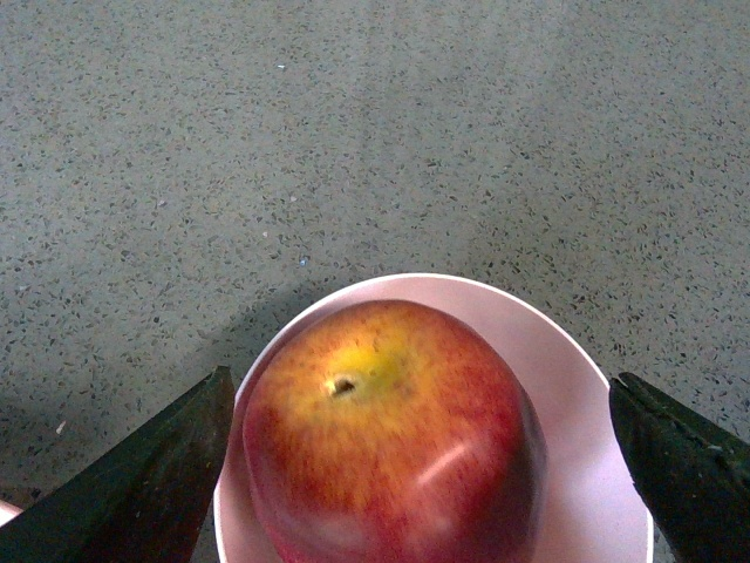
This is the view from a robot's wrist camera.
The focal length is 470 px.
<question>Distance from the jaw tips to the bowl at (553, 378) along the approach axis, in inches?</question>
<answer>Roughly 0.8 inches ahead of the tips.</answer>
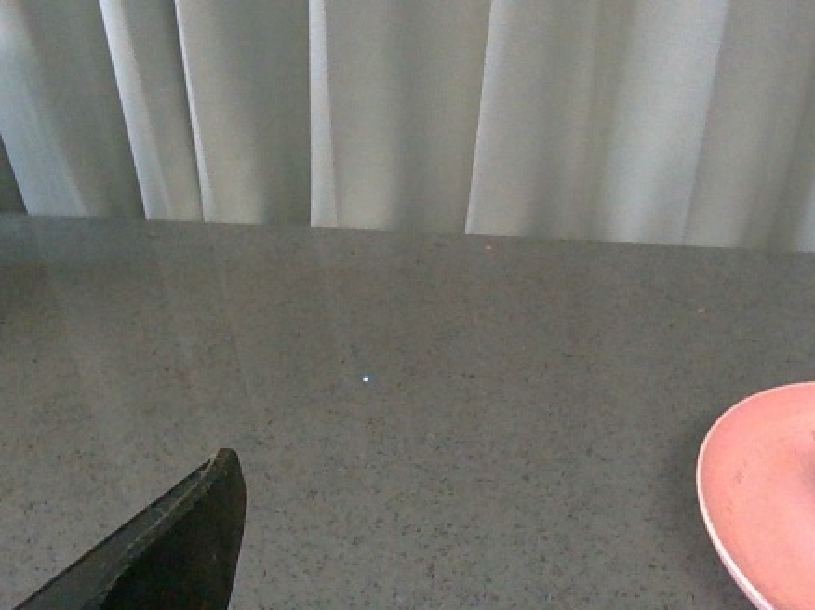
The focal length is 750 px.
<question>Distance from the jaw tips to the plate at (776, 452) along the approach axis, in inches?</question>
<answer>Roughly 10.9 inches ahead of the tips.</answer>
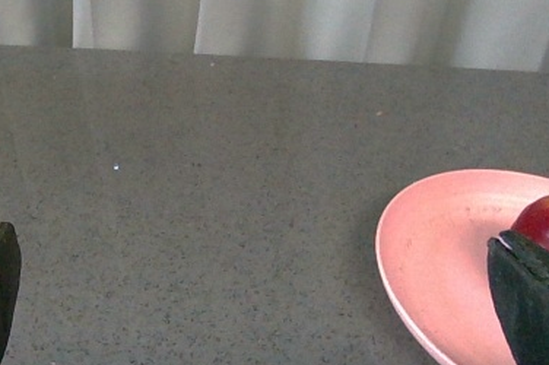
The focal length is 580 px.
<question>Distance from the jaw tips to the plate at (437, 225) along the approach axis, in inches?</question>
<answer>Roughly 10.9 inches ahead of the tips.</answer>
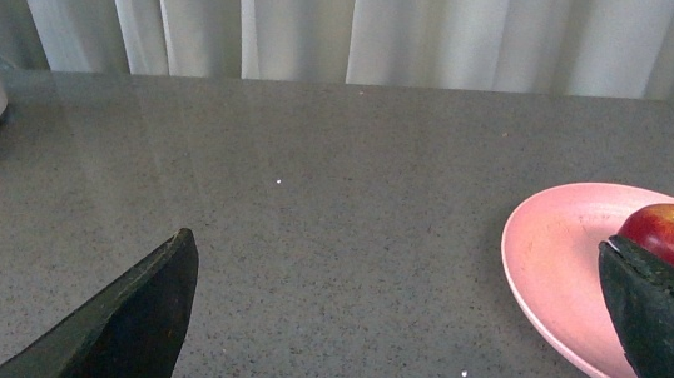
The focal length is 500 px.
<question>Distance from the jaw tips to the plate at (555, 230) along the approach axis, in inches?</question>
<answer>Roughly 10.9 inches ahead of the tips.</answer>
